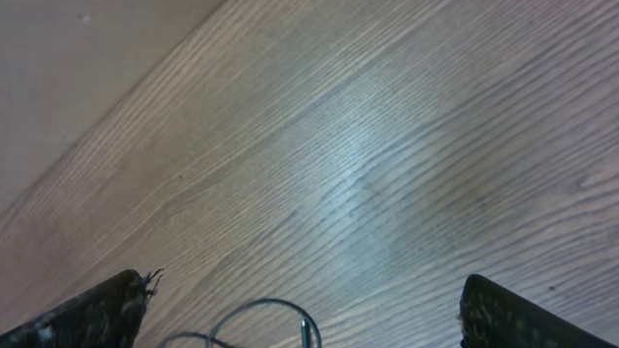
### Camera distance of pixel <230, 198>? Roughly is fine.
15 in

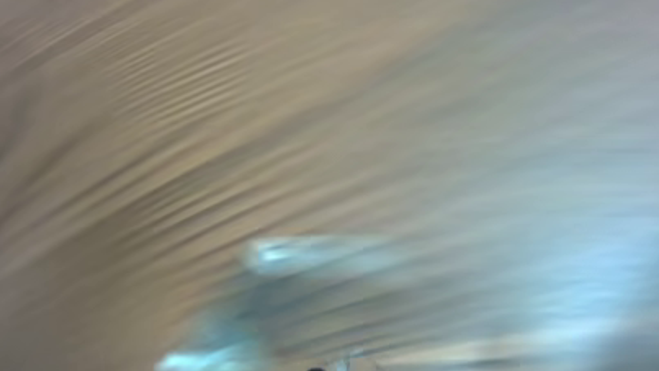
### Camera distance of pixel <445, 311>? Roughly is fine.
7 in

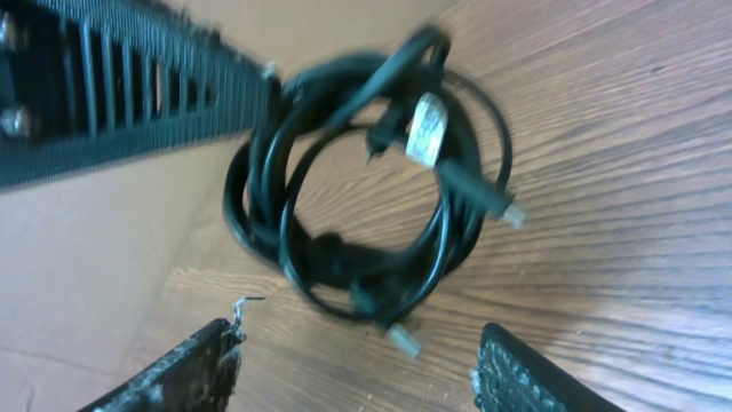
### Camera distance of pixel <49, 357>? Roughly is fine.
27 in

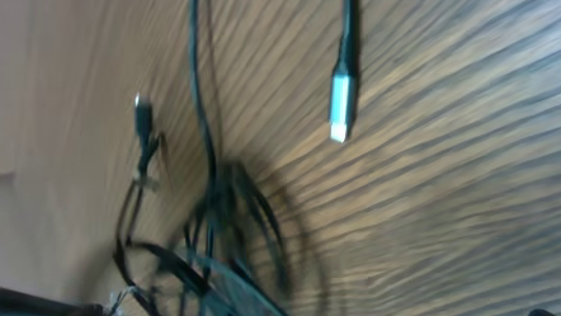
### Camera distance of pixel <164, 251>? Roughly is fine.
15 in

